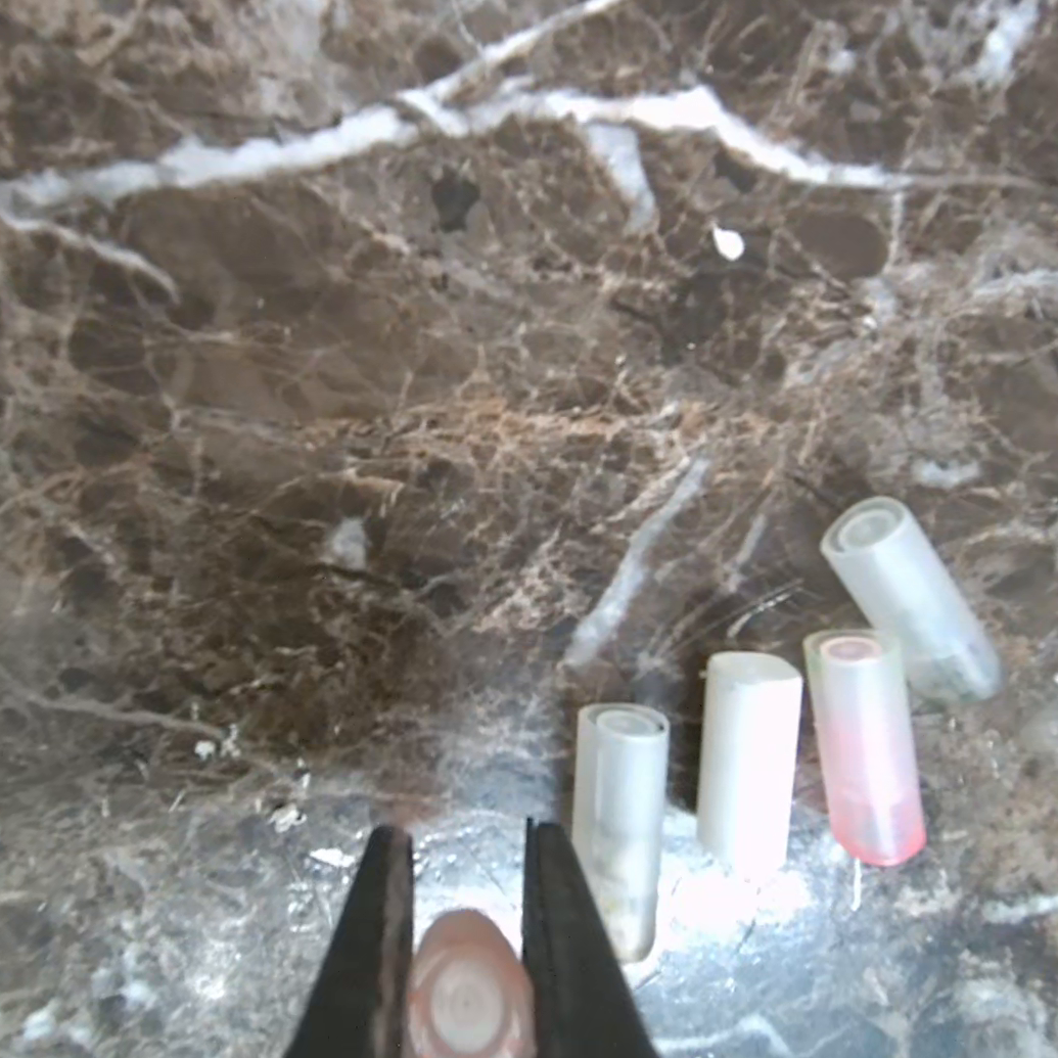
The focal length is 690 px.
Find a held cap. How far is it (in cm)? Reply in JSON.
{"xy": [464, 1001], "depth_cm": 6.5}
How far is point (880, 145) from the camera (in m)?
0.126
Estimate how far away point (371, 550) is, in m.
0.114
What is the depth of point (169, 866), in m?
0.112
